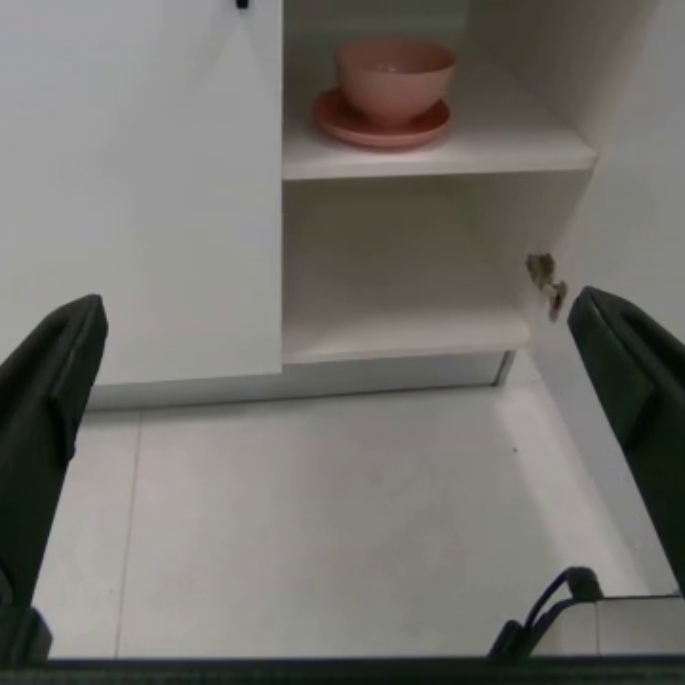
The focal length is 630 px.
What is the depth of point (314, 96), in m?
0.840
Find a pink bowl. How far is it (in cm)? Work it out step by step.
Location: (404, 78)
Edge pixels: (339, 83), (448, 83)
Apparent size = 448 - 339 = 109 px
Actual size ≈ 12.7 cm
Depth = focal length · actual size / apparent size = 630 · 12.7 / 109 = 73.4 cm
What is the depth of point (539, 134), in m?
0.766
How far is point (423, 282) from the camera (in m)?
0.991
